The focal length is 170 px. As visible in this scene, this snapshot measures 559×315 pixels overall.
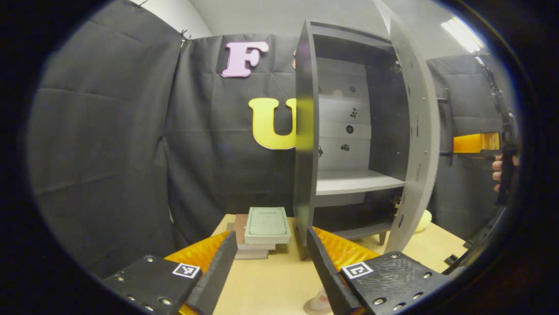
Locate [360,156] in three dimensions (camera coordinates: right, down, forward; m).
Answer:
(0.410, 0.002, 0.771)

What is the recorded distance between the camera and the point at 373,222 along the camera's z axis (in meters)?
0.578

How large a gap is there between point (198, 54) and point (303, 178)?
1.136 meters

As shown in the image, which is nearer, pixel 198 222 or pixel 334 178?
pixel 334 178

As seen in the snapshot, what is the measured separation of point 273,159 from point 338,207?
1.499 feet

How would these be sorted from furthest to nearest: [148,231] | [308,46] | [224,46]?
[224,46]
[148,231]
[308,46]

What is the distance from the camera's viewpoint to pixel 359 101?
2.418 ft

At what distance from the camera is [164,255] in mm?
659

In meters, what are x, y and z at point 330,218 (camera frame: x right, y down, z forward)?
(0.222, 0.304, 0.655)

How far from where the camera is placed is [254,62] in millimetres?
891

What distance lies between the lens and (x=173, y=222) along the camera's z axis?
2.923 feet

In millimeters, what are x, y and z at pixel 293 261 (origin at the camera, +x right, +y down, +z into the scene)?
(64, 480, 549)

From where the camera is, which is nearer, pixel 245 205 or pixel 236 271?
pixel 236 271

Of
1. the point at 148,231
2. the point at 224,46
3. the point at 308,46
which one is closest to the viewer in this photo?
the point at 308,46

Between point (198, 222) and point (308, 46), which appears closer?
point (308, 46)

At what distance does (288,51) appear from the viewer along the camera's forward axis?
2.986 feet

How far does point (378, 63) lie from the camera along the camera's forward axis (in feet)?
1.884

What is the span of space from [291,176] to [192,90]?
85.5 centimetres

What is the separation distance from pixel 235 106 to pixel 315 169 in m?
0.672

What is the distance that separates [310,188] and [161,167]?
0.824 metres

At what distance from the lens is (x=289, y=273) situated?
47.5 centimetres

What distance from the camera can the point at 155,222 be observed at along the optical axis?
2.222 ft

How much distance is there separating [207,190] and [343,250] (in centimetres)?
95.4
